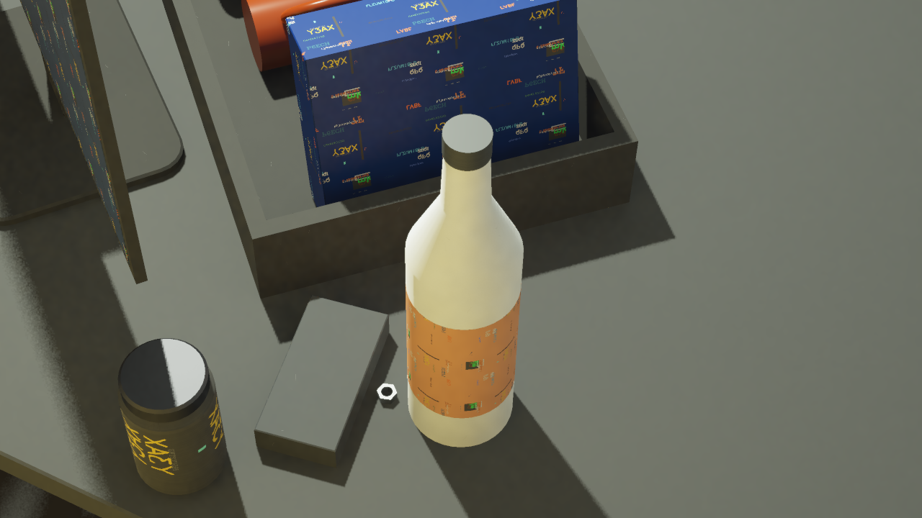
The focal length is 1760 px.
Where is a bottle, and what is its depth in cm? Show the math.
Location: (462, 298)
Edges: (405, 280), (521, 280)
Apparent size = 521 - 405 = 116 px
True size: about 7.4 cm
Distance from the camera = focal length * true size / apparent size = 1760 * 7.4 / 116 = 112.3 cm
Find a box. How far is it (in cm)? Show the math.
Location: (424, 78)
Edges: (299, 109), (578, 68)
Apparent size = sqrt((578 - 299)^2 + (109 - 68)^2) = 282 px
True size: about 21.0 cm
Distance from the camera = focal length * true size / apparent size = 1760 * 21.0 / 282 = 131.1 cm
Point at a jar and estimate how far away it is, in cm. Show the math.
Location: (172, 416)
Edges: (126, 429), (218, 404)
Apparent size = sqrt((218 - 126)^2 + (429 - 404)^2) = 95 px
True size: about 6.3 cm
Distance from the camera = focal length * true size / apparent size = 1760 * 6.3 / 95 = 116.7 cm
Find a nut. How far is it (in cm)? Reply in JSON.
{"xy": [387, 398], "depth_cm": 127.2}
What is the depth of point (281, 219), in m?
1.28
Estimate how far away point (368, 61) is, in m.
1.25
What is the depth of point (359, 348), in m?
1.28
